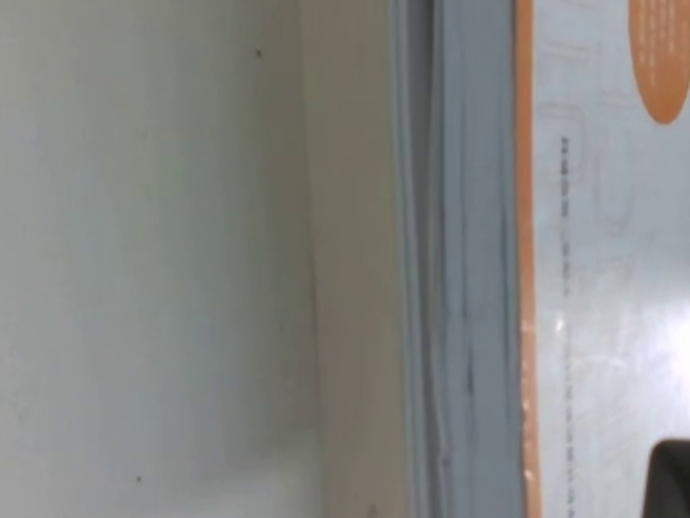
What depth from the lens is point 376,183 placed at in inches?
11.19

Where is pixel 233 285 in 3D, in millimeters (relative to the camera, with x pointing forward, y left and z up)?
(265, 28, -7)

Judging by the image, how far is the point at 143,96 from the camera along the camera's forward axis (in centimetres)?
24.3

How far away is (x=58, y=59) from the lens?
0.22 metres

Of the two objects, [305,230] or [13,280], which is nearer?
[13,280]

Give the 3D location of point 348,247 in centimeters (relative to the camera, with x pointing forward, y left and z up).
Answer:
(28.5, -0.1, 0.3)

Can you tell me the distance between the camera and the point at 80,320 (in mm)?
225

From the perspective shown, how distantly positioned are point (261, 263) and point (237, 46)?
5.7cm

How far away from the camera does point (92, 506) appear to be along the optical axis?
227 mm

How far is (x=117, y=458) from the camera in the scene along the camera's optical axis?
0.23m

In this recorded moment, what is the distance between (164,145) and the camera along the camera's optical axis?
0.25 m

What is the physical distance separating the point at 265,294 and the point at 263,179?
3.0 cm

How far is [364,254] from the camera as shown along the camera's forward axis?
0.28 metres

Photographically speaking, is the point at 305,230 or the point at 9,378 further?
the point at 305,230

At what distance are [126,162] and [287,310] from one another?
2.62 inches

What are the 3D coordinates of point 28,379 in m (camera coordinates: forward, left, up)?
(0.214, 0.065, -0.025)

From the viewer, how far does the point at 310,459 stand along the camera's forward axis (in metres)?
0.29

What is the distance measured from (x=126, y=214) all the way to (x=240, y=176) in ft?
0.13

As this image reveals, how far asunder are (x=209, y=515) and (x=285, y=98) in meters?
0.11

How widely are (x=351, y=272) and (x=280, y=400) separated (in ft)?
0.13
